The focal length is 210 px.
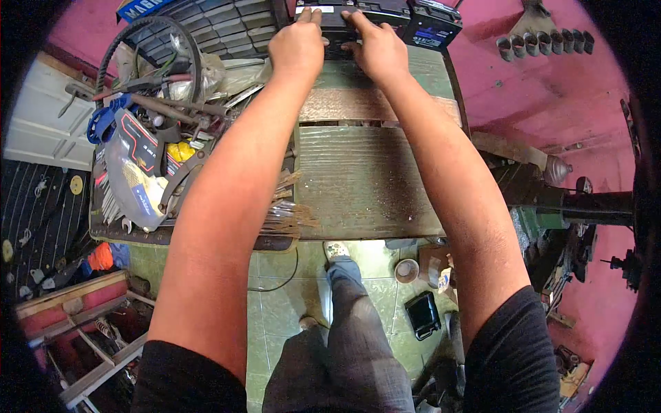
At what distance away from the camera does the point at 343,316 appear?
644 mm

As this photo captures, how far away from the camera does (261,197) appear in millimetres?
214

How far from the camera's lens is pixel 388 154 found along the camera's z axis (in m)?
0.368

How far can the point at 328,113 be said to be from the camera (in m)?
0.364

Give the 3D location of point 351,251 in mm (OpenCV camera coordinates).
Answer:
(144, 239, 1127)

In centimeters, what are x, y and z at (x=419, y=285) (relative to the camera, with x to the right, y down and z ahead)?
(56.1, 46.1, 111.0)

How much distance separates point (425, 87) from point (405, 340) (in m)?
1.390

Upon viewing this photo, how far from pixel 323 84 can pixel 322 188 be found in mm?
202

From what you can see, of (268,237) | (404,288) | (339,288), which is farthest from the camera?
(404,288)

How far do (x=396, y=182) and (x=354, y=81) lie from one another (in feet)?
0.692

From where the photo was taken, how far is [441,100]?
36.7cm

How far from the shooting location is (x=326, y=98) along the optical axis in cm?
36.1

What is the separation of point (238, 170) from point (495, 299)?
28.4cm

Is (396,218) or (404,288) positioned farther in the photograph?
(404,288)

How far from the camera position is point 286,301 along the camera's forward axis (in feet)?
3.686

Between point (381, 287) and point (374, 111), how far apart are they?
1030 mm

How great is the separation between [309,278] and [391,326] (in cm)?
60.5

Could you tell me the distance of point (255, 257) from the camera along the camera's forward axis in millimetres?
1102

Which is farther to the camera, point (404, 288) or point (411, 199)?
point (404, 288)

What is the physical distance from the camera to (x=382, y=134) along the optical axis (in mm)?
367

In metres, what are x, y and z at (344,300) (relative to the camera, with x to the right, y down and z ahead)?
(0.073, 0.345, 0.730)

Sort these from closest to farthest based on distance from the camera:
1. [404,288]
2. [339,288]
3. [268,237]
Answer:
1. [268,237]
2. [339,288]
3. [404,288]
